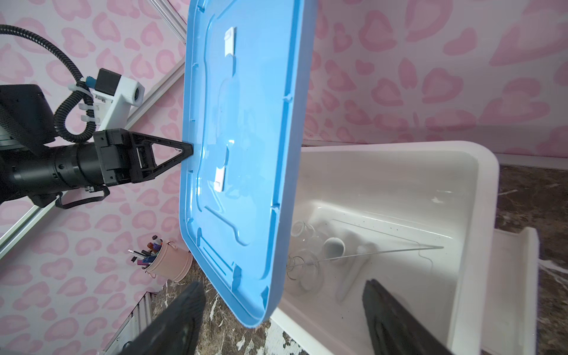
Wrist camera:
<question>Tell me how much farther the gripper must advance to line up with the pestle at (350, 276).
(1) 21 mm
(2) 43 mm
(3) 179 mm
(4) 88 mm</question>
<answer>(3) 179 mm</answer>
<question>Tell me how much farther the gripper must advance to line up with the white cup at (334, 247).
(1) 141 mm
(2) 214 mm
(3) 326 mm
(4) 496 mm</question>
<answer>(2) 214 mm</answer>
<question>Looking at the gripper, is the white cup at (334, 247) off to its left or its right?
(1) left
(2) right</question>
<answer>(2) right</answer>
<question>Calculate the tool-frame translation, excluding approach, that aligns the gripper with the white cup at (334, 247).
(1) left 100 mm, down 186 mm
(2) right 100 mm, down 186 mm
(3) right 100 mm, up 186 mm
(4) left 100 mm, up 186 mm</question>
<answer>(2) right 100 mm, down 186 mm</answer>
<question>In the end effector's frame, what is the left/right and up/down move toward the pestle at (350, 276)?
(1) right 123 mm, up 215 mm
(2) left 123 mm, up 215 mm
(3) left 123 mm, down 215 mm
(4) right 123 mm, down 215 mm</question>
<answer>(4) right 123 mm, down 215 mm</answer>
